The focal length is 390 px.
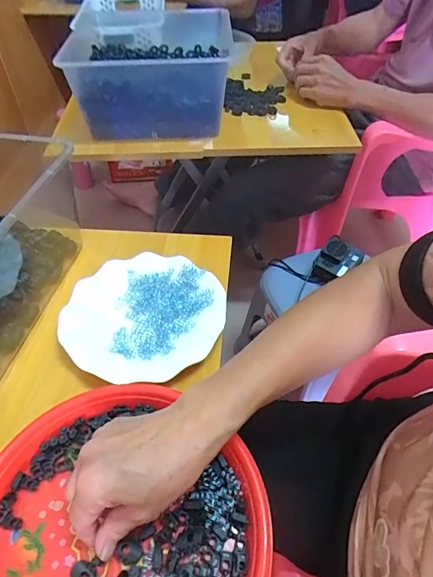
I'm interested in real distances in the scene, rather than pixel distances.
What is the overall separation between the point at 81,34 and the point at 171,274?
0.67 m

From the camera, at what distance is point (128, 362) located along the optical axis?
419 millimetres

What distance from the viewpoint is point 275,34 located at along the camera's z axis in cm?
149.5

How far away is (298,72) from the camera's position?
86.4 cm

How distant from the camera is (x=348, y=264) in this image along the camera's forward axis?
751 mm

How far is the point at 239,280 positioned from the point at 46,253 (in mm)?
761

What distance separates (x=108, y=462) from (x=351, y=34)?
1.20 meters

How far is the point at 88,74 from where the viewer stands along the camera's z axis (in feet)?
2.16

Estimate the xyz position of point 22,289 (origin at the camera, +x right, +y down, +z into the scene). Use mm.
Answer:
(-240, 1, 476)

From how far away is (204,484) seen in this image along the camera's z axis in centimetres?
32.8

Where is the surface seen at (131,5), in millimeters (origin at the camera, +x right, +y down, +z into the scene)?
(-225, -748, 1051)

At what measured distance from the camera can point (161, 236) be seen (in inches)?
22.83

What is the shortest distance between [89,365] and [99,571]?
0.18m

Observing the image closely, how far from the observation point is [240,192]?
969mm

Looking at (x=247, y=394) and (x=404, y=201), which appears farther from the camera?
(x=404, y=201)

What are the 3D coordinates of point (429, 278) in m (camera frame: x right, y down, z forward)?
(0.155, -0.007, 0.286)

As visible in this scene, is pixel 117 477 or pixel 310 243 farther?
pixel 310 243

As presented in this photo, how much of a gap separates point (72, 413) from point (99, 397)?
29mm

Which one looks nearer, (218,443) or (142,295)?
(218,443)

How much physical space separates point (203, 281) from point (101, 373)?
0.530 ft

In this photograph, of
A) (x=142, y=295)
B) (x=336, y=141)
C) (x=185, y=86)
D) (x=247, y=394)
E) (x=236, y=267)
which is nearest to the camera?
(x=247, y=394)

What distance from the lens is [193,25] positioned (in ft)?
2.78

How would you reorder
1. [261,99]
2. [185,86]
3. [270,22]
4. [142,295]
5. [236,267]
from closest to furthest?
[142,295] < [185,86] < [261,99] < [236,267] < [270,22]
